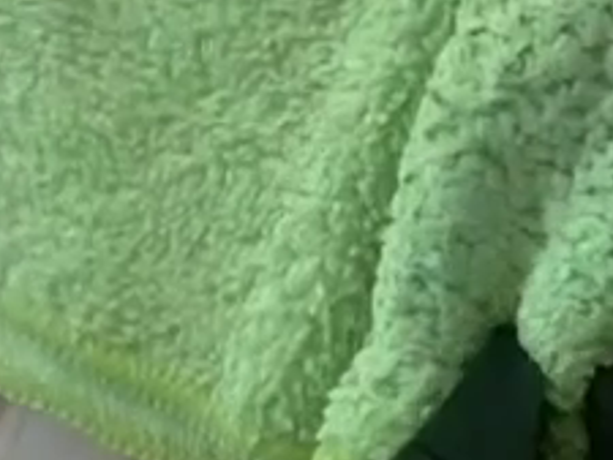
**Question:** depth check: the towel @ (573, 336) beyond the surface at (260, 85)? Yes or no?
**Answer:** No.

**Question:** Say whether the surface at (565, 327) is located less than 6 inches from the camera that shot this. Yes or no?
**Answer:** Yes.

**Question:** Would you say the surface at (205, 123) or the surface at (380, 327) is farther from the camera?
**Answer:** surface at (205, 123)

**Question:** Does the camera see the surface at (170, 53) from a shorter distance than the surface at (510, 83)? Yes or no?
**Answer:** No.

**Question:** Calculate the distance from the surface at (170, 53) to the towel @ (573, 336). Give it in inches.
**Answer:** 2.8

